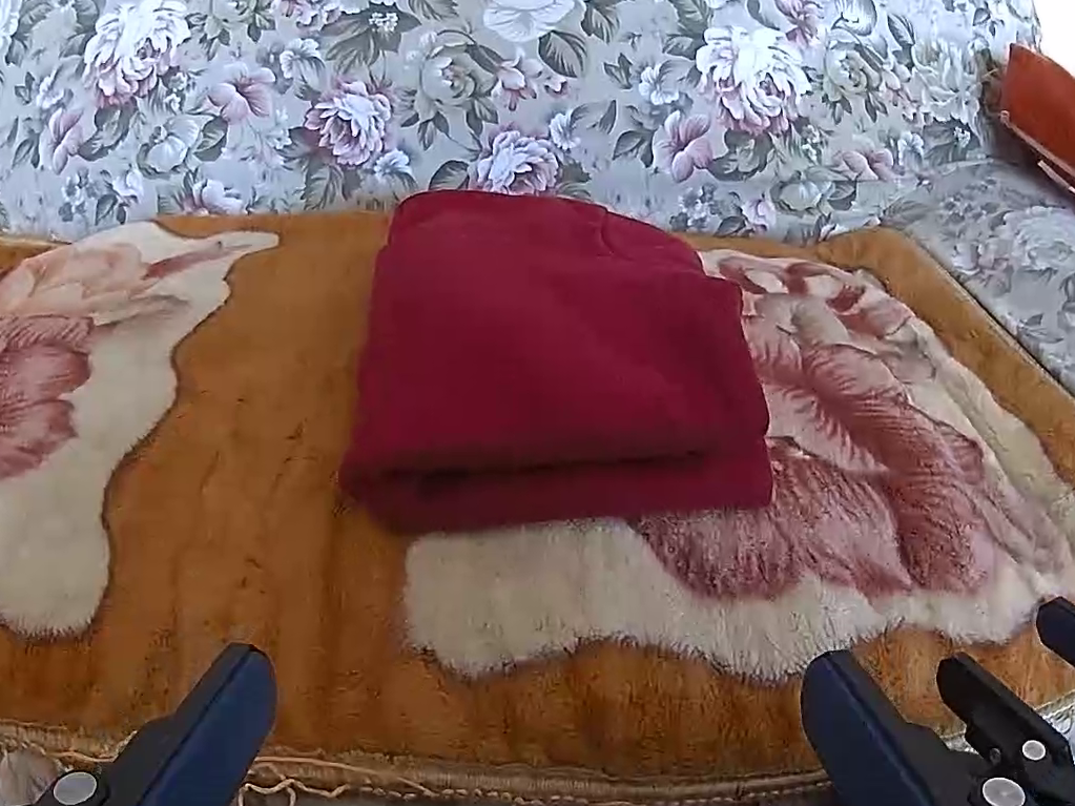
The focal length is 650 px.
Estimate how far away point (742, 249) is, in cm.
54.6
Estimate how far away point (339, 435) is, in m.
0.293
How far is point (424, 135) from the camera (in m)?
0.503
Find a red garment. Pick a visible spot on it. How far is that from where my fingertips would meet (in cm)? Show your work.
Where the fingertips would meet: pixel (537, 653), depth ≈ 13.1 cm
Red garment: pixel (555, 363), depth ≈ 25.7 cm
Ahead = object depth − fingertip depth = 25.7 − 13.1 = 12.6 cm
Right of the fingertips ≈ 0.7 cm
Down from the fingertips ≈ -8.3 cm
Total distance = √(ahead² + right² + down²) = √(12.6² + 0.7² + (-8.3)²) = 15.1 cm
